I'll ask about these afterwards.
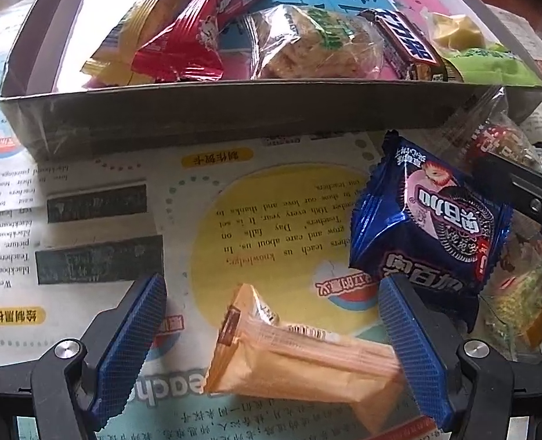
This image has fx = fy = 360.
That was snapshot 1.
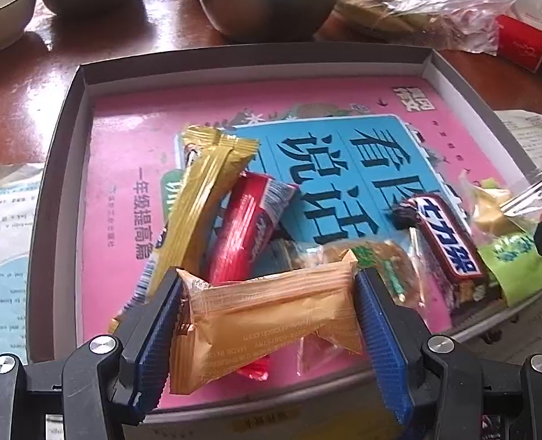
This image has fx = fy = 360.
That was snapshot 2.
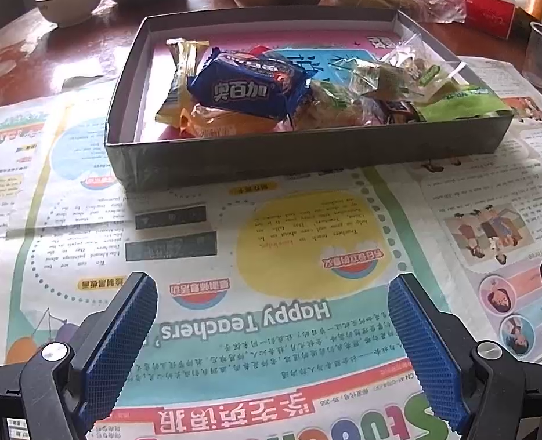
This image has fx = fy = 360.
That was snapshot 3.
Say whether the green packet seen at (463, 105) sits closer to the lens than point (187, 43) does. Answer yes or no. yes
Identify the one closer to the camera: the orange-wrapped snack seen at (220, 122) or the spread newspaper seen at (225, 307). Between the orange-wrapped snack seen at (220, 122) and the spread newspaper seen at (225, 307), the one more in the foreground is the spread newspaper.
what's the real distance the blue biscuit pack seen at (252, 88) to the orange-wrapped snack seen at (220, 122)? The 3D distance between the blue biscuit pack seen at (252, 88) and the orange-wrapped snack seen at (220, 122) comes to 0.029 m.
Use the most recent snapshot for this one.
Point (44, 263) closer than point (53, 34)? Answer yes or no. yes
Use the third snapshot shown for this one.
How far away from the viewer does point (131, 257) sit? By my estimate, point (131, 257) is 0.192 m from the camera.
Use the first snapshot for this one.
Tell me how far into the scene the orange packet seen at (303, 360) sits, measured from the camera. The camera sees the orange packet seen at (303, 360) at a depth of 0.102 m.
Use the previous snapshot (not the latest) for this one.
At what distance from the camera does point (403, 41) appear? By my estimate, point (403, 41) is 0.350 m from the camera.
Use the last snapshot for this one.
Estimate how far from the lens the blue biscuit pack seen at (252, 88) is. The blue biscuit pack seen at (252, 88) appears at a camera distance of 0.195 m.
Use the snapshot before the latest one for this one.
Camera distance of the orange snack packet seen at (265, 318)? The camera depth at the orange snack packet seen at (265, 318) is 0.097 m.
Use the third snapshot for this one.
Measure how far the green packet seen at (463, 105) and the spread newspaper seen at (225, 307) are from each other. The green packet seen at (463, 105) and the spread newspaper seen at (225, 307) sit about 0.226 m from each other.
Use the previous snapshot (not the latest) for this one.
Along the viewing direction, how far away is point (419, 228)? The camera sees point (419, 228) at a depth of 0.184 m.
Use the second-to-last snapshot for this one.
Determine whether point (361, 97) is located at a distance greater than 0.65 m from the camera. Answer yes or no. no
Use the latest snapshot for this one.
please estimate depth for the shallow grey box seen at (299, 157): The range from the camera to the shallow grey box seen at (299, 157) is 0.223 m.
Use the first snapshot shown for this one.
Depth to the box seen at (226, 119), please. The image puts the box seen at (226, 119) at a depth of 0.141 m.
